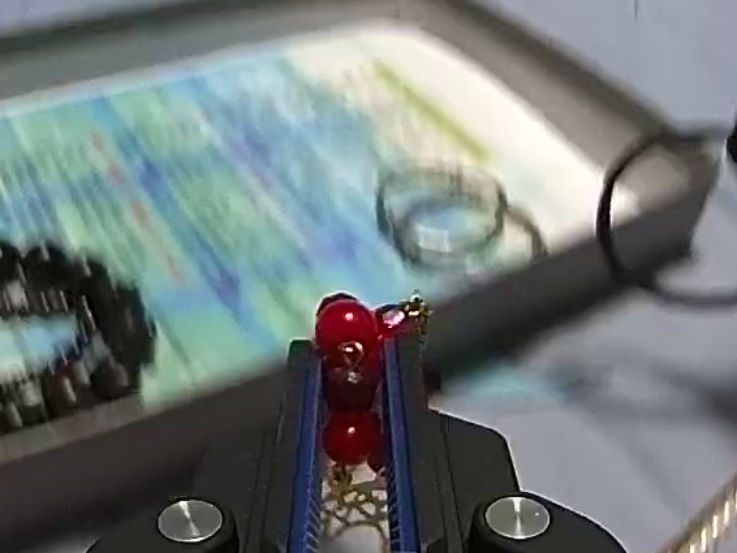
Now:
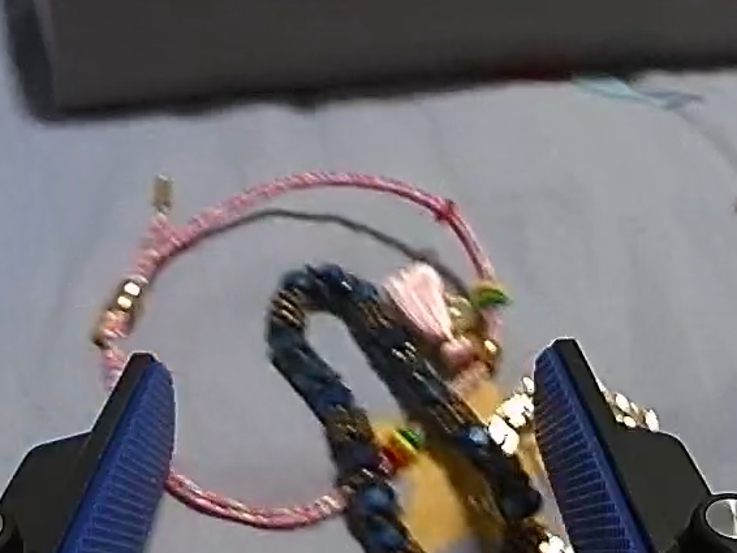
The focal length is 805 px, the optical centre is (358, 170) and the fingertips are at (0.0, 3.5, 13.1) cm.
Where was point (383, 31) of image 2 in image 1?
[184, 440]
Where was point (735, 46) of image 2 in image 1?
[644, 252]
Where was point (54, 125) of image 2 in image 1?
out of view
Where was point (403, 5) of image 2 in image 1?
[207, 416]
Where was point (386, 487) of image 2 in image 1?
out of view
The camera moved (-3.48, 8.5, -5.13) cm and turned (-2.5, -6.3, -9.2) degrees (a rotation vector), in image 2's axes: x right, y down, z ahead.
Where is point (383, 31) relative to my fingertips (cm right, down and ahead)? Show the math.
Match in image 1: (184, 440)
Lens distortion: large, but it mostly cancels out here
Corrected for the turn = (184, 440) rotated by (2.5, 6.3, 9.2) degrees = (240, 374)
Disparity in y = 374 − 31 = 343 px
Pixels from centre = 374 − 170 = 204 px
Depth = (focal length × move down − pixels from centre × move ahead) ÷ disparity = (805 × 8.5 − 204 × (-5.13)) ÷ 343 = (6842.5 − (-1046.52)) ÷ 343 = 7889.02 ÷ 343 = 23.0 cm
Right of the camera = (x − centre x) × depth ÷ focal length = (383 − 358) × 23.0 ÷ 805 = 0.7 cm
Down from the camera = (y − centre y) × depth ÷ focal length = (31 − 170) × 23.0 ÷ 805 = -4.0 cm
From the fingertips = (right, down, depth) − fingertips = (0.7, -4.0, 23.0) − (0.0, 3.5, 13.1) = (0.7, -7.5, 9.9) cm
Is that point where the fingertips would close? no
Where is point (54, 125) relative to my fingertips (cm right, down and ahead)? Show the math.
Match in image 1: out of view, so can't triangulate
Depth by eye ≈ 19.3 cm
Right of the camera ≈ -7.7 cm
Down from the camera ≈ -1.1 cm
From the fingertips = (right, down, depth) − fingertips = (-7.7, -1.1, 19.3) − (0.0, 3.5, 13.1) = (-7.7, -4.6, 6.2) cm
Is that point where the fingertips would close? no
